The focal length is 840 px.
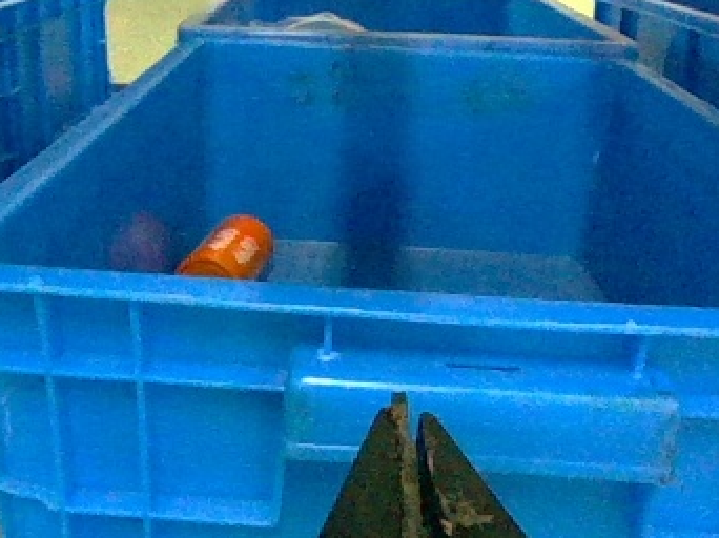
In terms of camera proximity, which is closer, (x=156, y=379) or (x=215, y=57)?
(x=156, y=379)

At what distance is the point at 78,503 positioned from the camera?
25.3 centimetres

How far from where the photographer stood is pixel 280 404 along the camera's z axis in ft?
0.785

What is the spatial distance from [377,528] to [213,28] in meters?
0.584

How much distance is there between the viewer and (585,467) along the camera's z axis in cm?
23.0

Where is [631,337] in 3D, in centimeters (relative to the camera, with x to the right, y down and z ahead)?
(7.1, 1.8, 22.7)

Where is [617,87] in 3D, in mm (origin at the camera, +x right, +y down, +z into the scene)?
(182, -130, 608)

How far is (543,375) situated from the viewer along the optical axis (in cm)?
23.0

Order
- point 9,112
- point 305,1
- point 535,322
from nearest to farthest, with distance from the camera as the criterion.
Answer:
point 535,322
point 9,112
point 305,1

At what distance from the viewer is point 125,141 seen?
0.405 metres

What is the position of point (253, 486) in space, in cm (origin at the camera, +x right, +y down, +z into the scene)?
(-3.2, 6.5, 25.3)

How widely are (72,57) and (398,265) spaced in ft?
1.578

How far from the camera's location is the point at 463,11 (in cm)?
103.9

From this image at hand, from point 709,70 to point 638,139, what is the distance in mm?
244

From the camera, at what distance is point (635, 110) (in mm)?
567

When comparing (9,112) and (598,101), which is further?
(9,112)

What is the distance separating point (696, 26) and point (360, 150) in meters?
0.344

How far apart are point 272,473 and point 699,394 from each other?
0.400 ft

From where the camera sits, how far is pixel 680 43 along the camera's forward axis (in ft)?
2.627

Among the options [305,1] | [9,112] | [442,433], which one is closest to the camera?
[442,433]

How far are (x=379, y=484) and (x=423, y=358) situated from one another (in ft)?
0.491

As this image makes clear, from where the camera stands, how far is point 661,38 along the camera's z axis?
84.6 cm

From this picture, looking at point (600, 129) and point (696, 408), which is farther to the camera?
point (600, 129)
